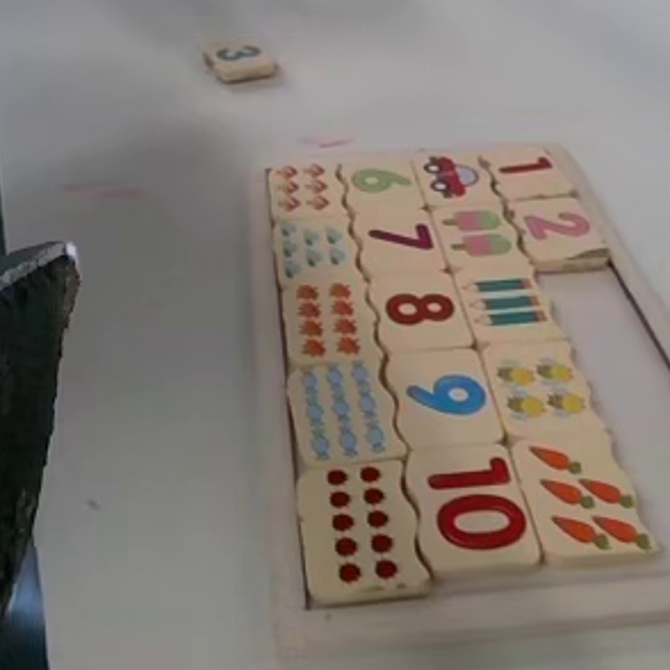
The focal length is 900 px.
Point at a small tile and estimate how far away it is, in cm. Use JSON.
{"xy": [445, 402], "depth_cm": 24.5}
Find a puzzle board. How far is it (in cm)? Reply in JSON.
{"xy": [466, 342], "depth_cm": 26.5}
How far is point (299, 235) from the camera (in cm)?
31.2
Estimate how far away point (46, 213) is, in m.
0.331
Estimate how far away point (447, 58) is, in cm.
43.4
